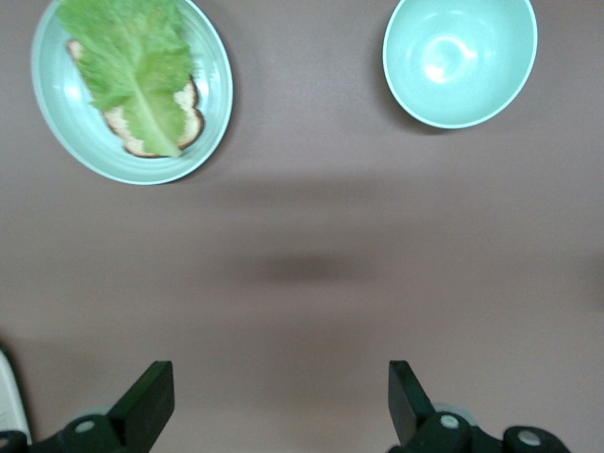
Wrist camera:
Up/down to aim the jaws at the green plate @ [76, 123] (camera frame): Up.
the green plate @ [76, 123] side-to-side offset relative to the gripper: Left: 0.233 metres.
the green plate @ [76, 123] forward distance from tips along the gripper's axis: 0.236 metres.
